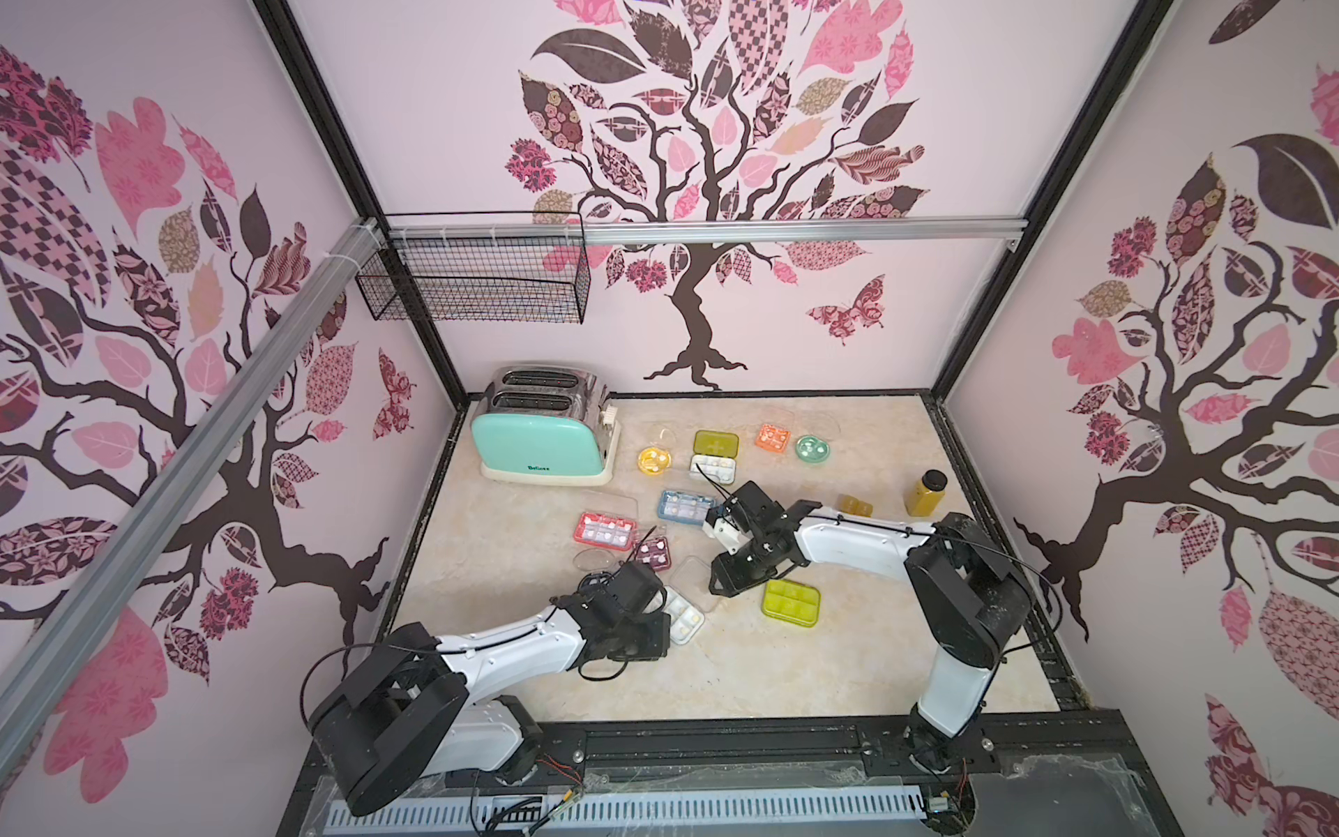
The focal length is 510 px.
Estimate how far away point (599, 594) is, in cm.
69.8
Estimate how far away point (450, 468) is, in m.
1.095
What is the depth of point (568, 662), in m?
0.595
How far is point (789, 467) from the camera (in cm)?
109.6
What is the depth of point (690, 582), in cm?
93.7
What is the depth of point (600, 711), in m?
0.795
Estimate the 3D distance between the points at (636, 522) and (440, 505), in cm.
40.9
